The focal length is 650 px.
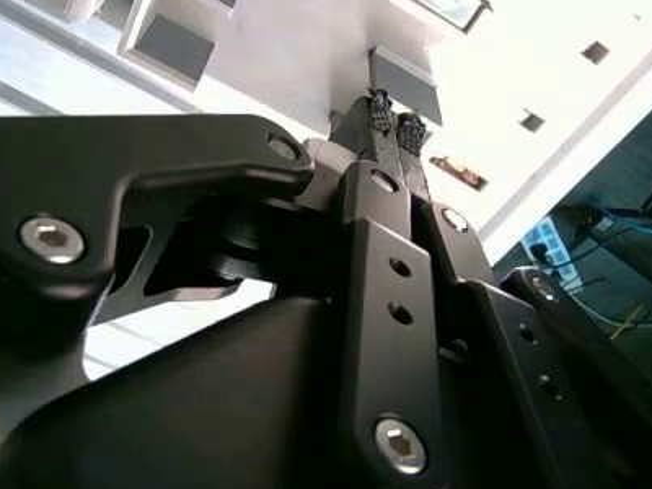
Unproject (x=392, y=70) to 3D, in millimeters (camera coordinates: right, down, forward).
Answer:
(28, -74, 284)

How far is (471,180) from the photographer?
330mm

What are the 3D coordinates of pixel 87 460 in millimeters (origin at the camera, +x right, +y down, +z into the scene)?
(-23, 21, 60)

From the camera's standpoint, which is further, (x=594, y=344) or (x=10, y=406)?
(x=594, y=344)

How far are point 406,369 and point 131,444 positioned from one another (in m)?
0.036

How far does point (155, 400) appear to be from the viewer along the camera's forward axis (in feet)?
0.228

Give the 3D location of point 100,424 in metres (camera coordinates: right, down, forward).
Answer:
(-0.023, 0.018, 0.064)

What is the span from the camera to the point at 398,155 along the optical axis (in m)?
0.162

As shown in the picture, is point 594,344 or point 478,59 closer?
point 594,344

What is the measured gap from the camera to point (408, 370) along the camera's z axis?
8.3cm

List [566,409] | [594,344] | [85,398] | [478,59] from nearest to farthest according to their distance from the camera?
1. [85,398]
2. [566,409]
3. [594,344]
4. [478,59]

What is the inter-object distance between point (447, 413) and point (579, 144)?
253mm

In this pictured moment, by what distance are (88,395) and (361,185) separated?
0.235 feet

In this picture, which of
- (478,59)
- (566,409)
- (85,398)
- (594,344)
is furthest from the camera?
(478,59)

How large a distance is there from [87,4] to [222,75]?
0.519 ft

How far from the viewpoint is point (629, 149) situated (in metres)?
1.204

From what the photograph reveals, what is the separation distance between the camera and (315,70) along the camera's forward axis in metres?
0.295

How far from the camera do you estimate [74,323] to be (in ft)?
0.246

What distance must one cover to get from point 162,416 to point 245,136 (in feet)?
0.206

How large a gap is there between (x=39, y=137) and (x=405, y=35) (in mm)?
222

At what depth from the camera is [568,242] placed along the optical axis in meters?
1.336

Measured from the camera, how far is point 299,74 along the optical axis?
0.297 meters

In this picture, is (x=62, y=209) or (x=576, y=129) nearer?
(x=62, y=209)
